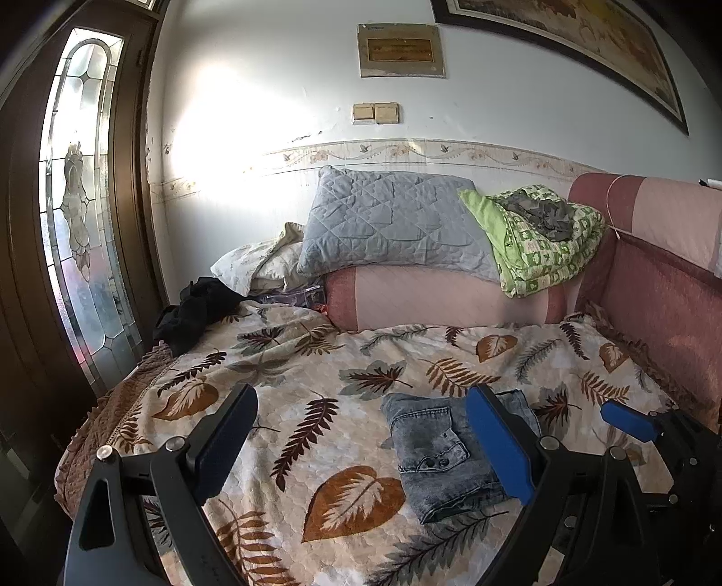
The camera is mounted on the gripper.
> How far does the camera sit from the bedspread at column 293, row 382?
About 55.7 cm.
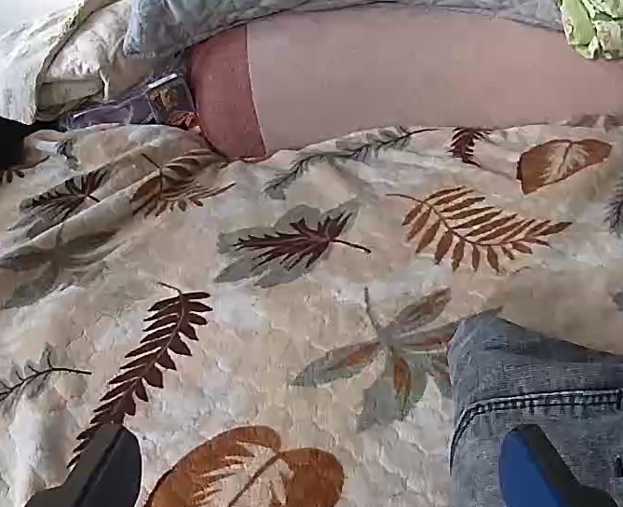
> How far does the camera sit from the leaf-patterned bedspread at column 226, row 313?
About 48.9 cm.
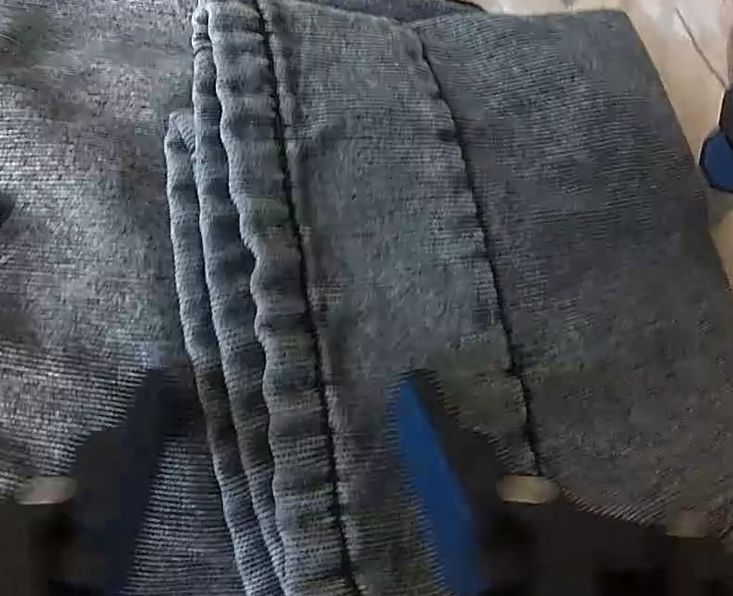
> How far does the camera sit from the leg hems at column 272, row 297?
About 11.9 cm.
